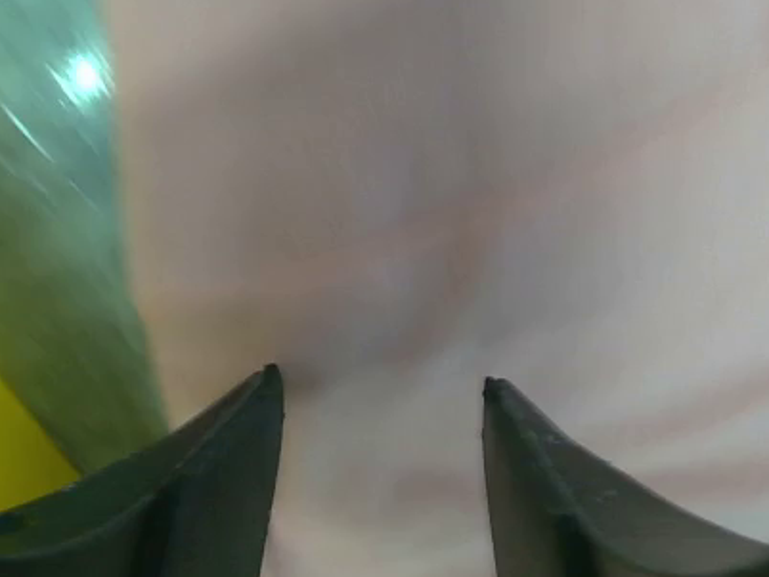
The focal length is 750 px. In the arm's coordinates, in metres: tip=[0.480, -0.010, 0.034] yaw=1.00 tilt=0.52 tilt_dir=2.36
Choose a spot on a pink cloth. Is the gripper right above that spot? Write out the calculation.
Pink cloth: pixel (628, 127)
Spot straight below the gripper: (374, 350)
Offset right in the picture ≈ 0.053 m
Offset up in the picture ≈ 0.049 m
Picture right, in the arm's axes = (cos(yaw), sin(yaw)) = (cos(1.00), sin(1.00)) = (0.540, 0.841)
Picture up, in the arm's axes = (-sin(yaw), cos(yaw)) = (-0.841, 0.540)
Move = offset right × picture right + offset up × picture up = 0.053 × (0.540, 0.841) + 0.049 × (-0.841, 0.540) = (-0.013, 0.071) m
New position = tip + move = (0.480, -0.010) + (-0.013, 0.071) = (0.467, 0.061) m
Distance to move = √((-0.013)² + 0.071²) = 0.072 m
Lined up (within 0.02 m)? 0.072 ≥ 0.02, so no
